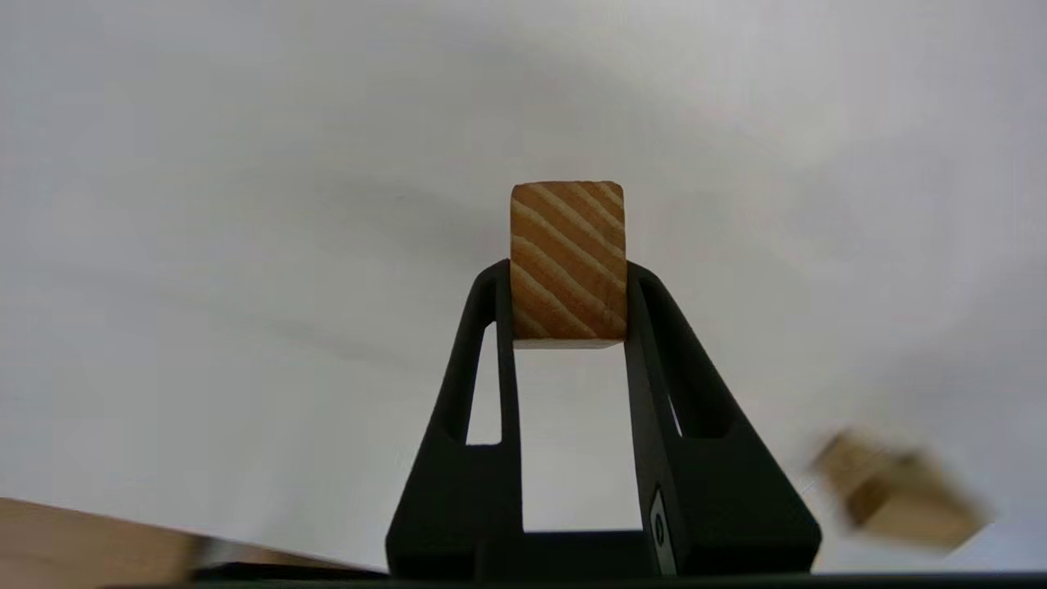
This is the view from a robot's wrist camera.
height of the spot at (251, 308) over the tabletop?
About 0.0 cm
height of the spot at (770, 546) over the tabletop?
About 16.5 cm
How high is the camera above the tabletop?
About 20.3 cm
